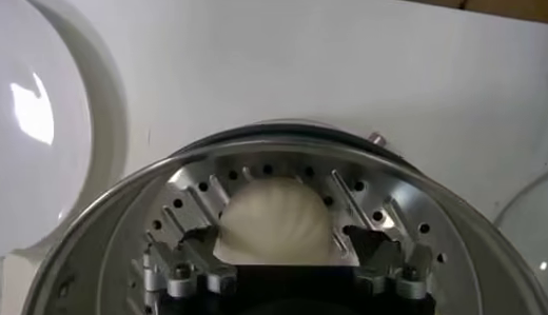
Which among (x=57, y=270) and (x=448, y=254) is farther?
(x=448, y=254)

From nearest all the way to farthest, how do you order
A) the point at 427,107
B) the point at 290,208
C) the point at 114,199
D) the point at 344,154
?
the point at 344,154, the point at 114,199, the point at 290,208, the point at 427,107

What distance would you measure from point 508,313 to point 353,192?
0.12 metres

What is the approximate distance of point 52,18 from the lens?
0.37m

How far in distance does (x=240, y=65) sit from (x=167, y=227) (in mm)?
194

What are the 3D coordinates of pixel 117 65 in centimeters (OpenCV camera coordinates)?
(-17.3, -10.2, 37.6)

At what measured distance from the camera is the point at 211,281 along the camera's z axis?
148 millimetres

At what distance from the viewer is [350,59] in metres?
0.36

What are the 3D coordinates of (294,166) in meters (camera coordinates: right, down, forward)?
(0.014, 0.006, 0.237)

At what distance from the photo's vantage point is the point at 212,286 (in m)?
0.15

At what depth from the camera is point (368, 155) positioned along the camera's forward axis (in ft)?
0.55

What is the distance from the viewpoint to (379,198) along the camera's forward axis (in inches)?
9.39

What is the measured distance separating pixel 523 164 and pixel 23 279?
1.981 ft

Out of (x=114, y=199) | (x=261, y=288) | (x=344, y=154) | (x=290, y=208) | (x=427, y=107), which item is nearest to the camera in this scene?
(x=261, y=288)

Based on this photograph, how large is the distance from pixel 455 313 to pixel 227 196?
184 mm

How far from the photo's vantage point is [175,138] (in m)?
0.39

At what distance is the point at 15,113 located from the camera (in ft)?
1.27

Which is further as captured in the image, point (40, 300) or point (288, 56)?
point (288, 56)

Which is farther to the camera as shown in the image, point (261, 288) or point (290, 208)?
point (290, 208)

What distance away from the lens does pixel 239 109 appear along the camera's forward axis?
0.38 metres

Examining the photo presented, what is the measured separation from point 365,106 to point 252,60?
0.13 m

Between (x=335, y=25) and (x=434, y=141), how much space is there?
162mm

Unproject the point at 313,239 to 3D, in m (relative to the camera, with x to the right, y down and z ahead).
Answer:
(0.027, 0.056, 0.238)
